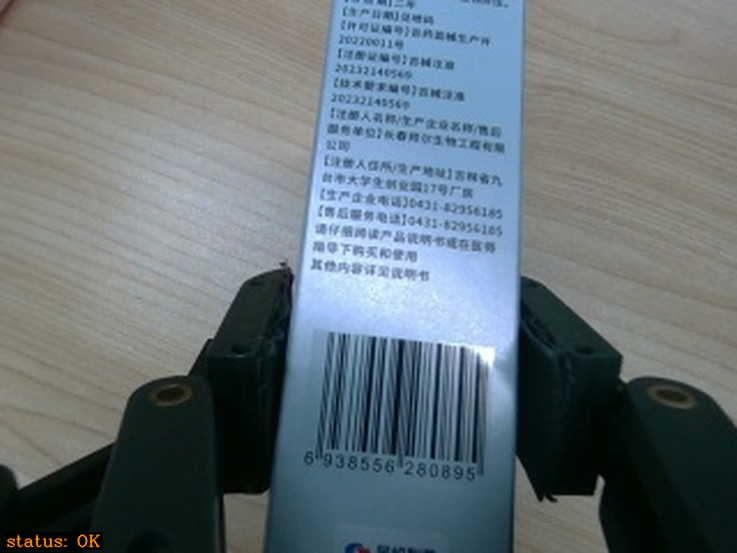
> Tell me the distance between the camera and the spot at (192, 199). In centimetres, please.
Approx. 16.6 cm
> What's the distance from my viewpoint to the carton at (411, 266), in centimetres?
Approx. 8.0 cm
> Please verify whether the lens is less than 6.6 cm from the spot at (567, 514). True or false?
False
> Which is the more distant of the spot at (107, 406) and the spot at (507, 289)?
The spot at (107, 406)
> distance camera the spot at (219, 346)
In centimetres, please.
Approx. 7.5 cm
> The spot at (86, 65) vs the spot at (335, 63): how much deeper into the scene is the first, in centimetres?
Approx. 8.5 cm
